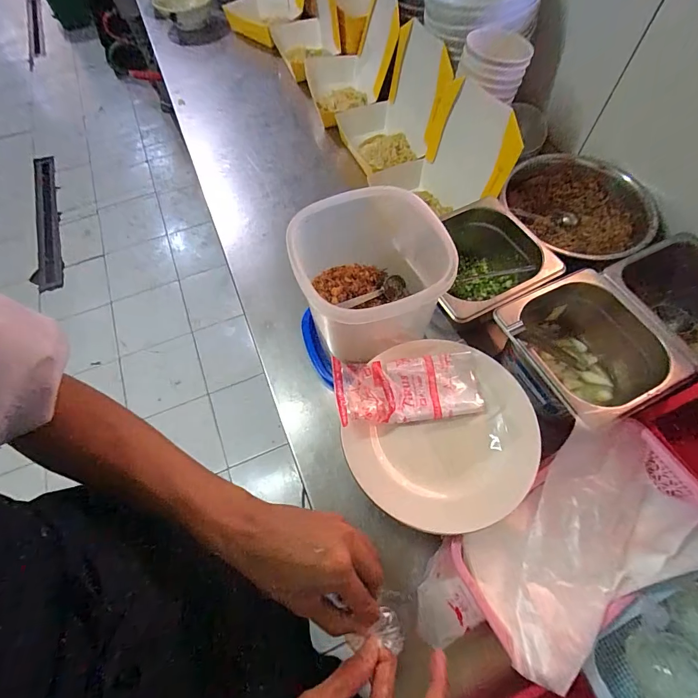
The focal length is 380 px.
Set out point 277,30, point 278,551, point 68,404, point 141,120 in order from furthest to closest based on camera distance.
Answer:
point 141,120 → point 277,30 → point 68,404 → point 278,551

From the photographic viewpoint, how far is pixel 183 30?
1.01 m

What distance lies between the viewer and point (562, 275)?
0.49 metres

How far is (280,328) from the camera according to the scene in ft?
1.87

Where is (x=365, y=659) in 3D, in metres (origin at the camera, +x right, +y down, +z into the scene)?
(0.014, 0.248, 0.303)

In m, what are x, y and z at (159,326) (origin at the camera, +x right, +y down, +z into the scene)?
(-0.789, -0.094, 1.579)

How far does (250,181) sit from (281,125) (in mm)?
183

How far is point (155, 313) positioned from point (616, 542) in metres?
1.70

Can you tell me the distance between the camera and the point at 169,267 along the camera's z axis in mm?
1756

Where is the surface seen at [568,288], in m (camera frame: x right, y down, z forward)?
(0.280, -0.077, 0.485)

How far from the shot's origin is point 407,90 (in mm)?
734

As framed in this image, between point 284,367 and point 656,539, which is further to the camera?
point 284,367

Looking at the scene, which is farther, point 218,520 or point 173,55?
point 173,55

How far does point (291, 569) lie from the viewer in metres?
0.29

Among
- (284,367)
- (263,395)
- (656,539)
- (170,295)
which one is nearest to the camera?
(656,539)

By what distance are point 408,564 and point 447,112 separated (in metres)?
0.64

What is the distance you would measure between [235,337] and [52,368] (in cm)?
124.3

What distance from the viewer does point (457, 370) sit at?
419 mm

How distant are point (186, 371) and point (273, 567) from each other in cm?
130.8

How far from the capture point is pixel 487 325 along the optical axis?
1.556ft

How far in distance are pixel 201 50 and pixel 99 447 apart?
1097mm

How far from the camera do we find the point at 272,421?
4.494 feet

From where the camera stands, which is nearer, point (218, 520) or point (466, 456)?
point (218, 520)
